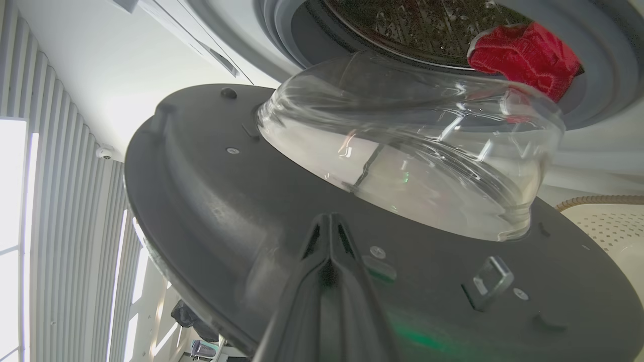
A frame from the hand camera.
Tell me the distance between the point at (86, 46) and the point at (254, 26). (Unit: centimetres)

Approximately 147.9 cm.

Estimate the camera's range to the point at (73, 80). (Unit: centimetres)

Approximately 133.0 cm.

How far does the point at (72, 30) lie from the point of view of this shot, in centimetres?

Approximately 108.9 cm.

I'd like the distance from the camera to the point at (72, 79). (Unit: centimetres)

Approximately 131.8 cm.

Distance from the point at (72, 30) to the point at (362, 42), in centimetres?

Approximately 151.6 cm.

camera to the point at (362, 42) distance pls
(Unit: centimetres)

Approximately 31.2 cm.

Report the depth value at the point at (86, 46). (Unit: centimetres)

Approximately 114.2 cm.

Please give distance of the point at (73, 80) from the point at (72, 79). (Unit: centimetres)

Approximately 1.5 cm.

